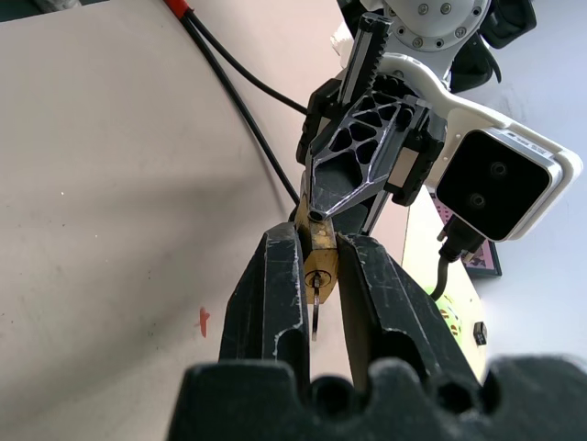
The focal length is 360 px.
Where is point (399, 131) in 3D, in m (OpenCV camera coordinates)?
(0.044, -0.037, 0.151)

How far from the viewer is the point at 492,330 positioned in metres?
0.738

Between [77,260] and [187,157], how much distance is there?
9.5 centimetres

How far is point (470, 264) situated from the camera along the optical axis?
853 millimetres

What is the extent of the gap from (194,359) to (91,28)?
18.8 cm

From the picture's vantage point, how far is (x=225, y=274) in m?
0.229

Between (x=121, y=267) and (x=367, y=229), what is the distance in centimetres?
12.0

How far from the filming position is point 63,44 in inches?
7.08

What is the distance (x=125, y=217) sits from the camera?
0.184 meters

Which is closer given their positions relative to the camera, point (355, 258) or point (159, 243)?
point (355, 258)

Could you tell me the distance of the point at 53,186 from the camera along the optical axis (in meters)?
0.160

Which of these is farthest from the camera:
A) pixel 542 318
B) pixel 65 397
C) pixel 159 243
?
pixel 542 318

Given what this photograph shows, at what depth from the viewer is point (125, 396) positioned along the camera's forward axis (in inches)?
6.29

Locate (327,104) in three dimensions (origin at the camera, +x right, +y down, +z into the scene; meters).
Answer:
(0.015, -0.050, 0.156)

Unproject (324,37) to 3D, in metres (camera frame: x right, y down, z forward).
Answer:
(0.044, -0.250, 0.498)

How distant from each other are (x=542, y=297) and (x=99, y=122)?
0.849 meters

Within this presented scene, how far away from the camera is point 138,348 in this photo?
0.171 metres

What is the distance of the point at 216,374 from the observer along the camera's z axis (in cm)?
5.6

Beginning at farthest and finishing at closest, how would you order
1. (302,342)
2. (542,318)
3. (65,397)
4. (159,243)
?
(542,318), (159,243), (65,397), (302,342)

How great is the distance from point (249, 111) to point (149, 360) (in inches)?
7.96

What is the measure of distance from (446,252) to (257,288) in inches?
5.99

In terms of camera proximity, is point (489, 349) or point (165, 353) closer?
point (165, 353)

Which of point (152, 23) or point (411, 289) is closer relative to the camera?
point (411, 289)
